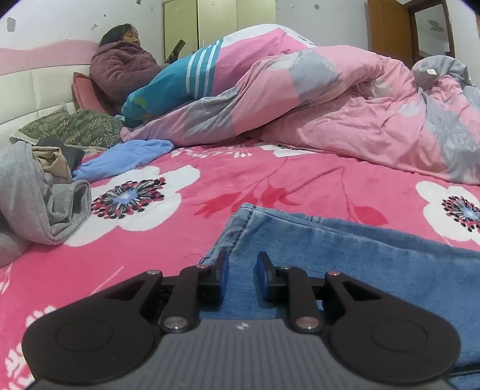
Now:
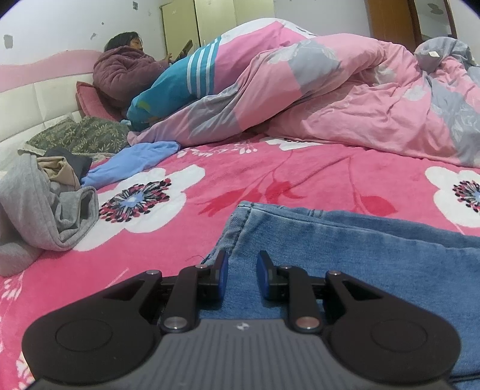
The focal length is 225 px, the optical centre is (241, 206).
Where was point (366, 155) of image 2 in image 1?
[358, 167]
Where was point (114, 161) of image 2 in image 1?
[106, 156]
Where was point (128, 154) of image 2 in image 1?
[121, 150]
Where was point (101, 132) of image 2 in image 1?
[95, 125]
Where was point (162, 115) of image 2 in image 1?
[157, 113]
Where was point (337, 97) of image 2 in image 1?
[333, 107]
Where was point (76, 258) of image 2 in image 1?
[67, 253]
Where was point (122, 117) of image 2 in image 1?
[116, 112]
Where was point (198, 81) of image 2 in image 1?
[197, 82]
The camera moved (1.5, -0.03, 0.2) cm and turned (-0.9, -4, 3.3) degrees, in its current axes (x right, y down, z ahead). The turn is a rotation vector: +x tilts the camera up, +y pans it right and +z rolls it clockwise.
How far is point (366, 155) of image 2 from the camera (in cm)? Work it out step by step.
Same point in image 1: (358, 167)
Lens distortion: too large to triangulate
Depth by eye ~ 37.9 cm
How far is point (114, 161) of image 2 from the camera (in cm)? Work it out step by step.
Same point in image 1: (106, 156)
Lens distortion: too large to triangulate
Depth by eye ~ 45.0 cm
